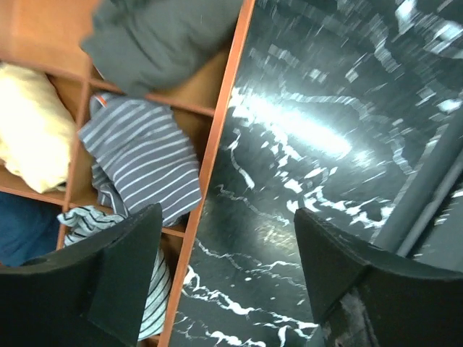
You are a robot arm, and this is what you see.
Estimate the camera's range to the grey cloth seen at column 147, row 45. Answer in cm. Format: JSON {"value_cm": 16.3}
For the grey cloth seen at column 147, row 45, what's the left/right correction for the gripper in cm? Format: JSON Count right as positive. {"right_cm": -4.8}
